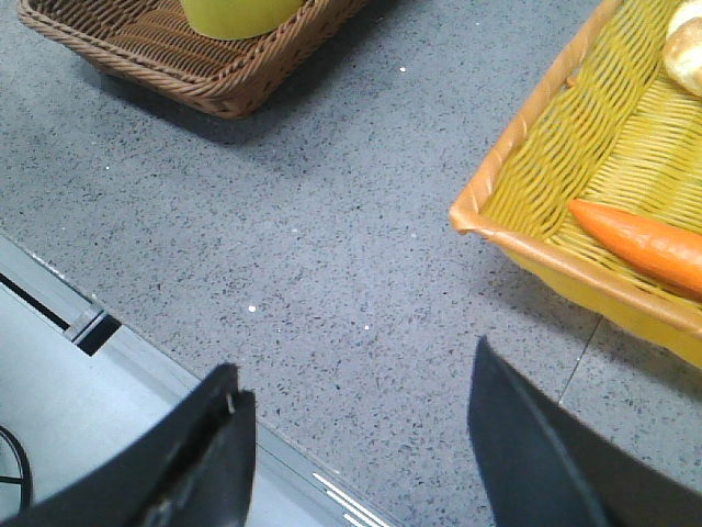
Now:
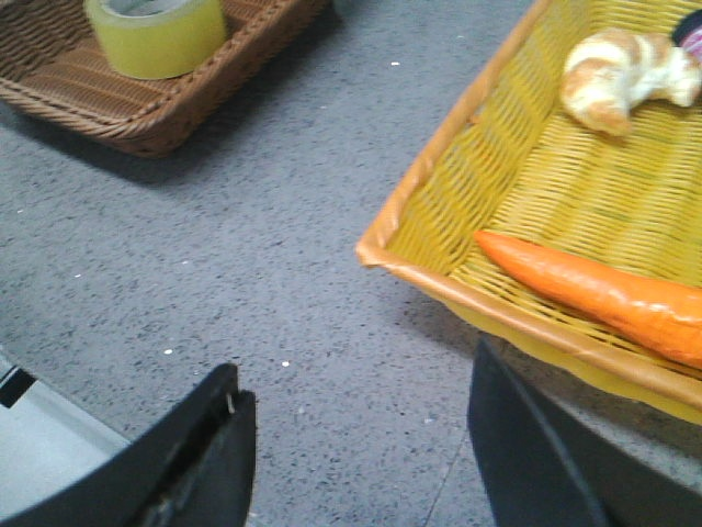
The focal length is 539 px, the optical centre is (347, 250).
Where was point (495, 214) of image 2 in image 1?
[589, 184]
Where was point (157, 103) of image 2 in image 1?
[241, 62]
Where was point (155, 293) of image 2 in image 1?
[237, 252]
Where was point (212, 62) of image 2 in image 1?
[295, 20]
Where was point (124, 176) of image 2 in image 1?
[205, 136]
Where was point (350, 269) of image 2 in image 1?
[431, 236]
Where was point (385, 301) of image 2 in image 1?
[468, 270]
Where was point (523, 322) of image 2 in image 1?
[633, 295]
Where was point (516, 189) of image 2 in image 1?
[612, 158]
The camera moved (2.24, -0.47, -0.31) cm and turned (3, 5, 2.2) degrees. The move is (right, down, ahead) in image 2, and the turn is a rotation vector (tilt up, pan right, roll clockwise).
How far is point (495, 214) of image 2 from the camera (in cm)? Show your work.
In image 1: (589, 184)
Lens distortion: small
With the camera's turn undone = (589, 184) rotated by (-3, -5, -2.2) degrees = (531, 206)
Shift in x = 531 − 495 = 36 px
Pixels from centre = 531 − 347 = 184 px
Depth = (focal length × move right − pixels from centre × move ahead) ÷ shift = (539 × 2.24 − 184 × (-0.31)) ÷ 36 = (1207.36 − (-57.04)) ÷ 36 = 1264.4 ÷ 36 = 35.1 cm
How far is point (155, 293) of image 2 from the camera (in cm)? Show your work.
In image 1: (237, 252)
Lens distortion: small
With the camera's turn undone = (237, 252) rotated by (-3, -5, -2.2) degrees = (187, 286)
Shift in x = 187 − 155 = 32 px
Pixels from centre = 187 − 347 = -160 px
Depth = (focal length × move right − pixels from centre × move ahead) ÷ shift = (539 × 2.24 − (-160) × (-0.31)) ÷ 32 = (1207.36 − 49.6) ÷ 32 = 1157.76 ÷ 32 = 36.2 cm
